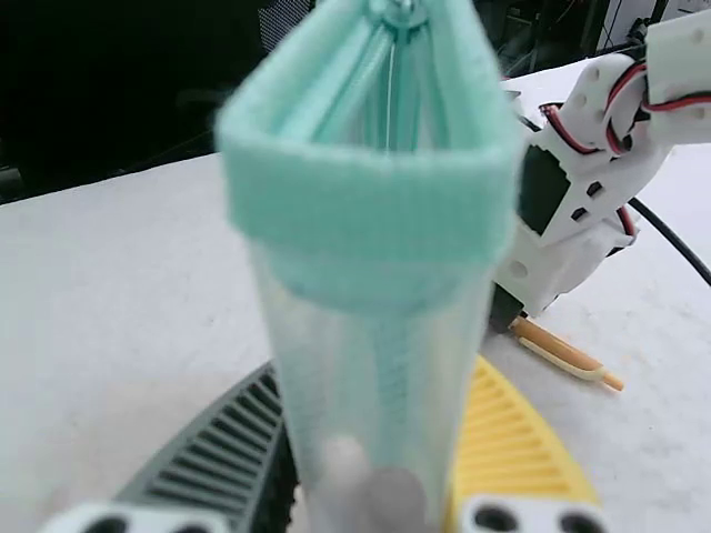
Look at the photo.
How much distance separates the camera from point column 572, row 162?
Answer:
207 millimeters
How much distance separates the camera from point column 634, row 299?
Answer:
329 millimeters
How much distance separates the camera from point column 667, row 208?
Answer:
405 millimeters
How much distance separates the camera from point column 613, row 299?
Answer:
329 millimeters
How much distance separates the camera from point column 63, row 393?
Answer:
277 millimeters
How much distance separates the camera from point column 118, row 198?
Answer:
416 millimeters
